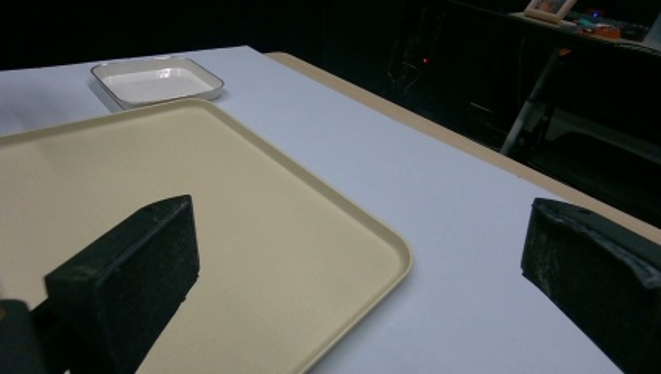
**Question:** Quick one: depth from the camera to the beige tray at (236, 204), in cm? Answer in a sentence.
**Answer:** The depth is 32.4 centimetres.

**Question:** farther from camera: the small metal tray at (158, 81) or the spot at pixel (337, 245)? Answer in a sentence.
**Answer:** That would be the small metal tray at (158, 81).

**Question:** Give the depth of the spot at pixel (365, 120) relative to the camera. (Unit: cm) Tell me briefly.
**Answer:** Around 51.4 centimetres.

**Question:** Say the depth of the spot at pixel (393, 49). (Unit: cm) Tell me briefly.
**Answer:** Close to 176.3 centimetres.

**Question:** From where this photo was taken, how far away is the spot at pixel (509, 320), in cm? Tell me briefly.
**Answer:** 26.2 centimetres or so.

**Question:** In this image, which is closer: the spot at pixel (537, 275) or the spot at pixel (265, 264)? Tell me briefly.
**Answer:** Looks like the spot at pixel (537, 275).

